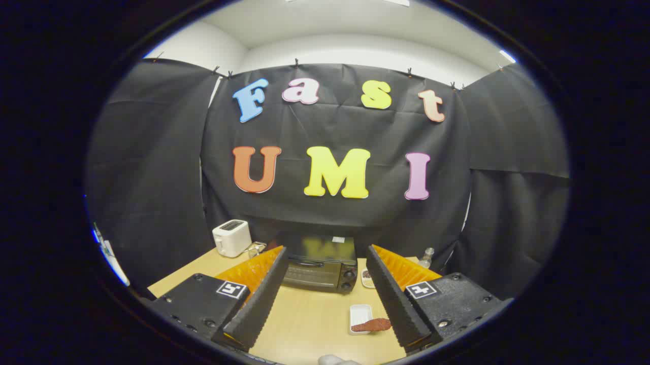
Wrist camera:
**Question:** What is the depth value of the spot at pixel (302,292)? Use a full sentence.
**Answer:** From where the picture was taken, the spot at pixel (302,292) is about 496 millimetres away.

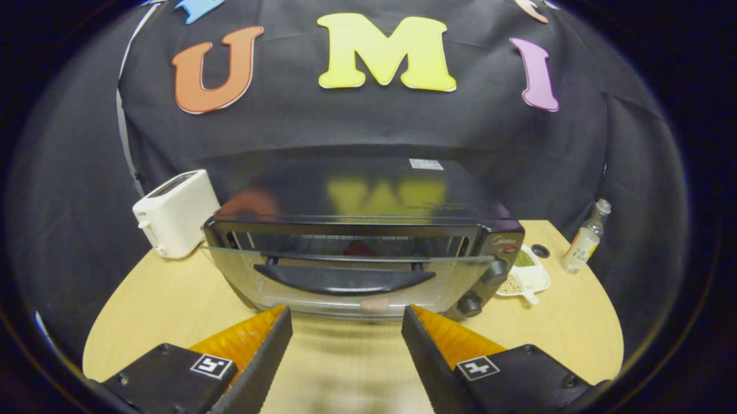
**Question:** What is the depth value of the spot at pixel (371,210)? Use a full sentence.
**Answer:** From where the picture was taken, the spot at pixel (371,210) is about 221 millimetres away.

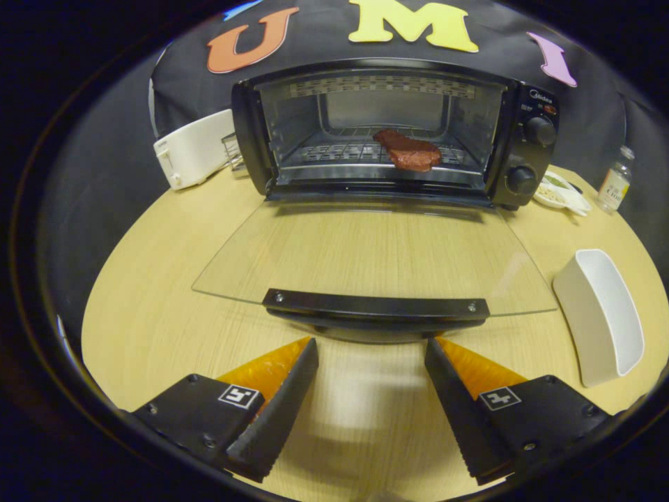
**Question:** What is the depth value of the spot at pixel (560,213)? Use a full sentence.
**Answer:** From where the picture was taken, the spot at pixel (560,213) is about 214 millimetres away.

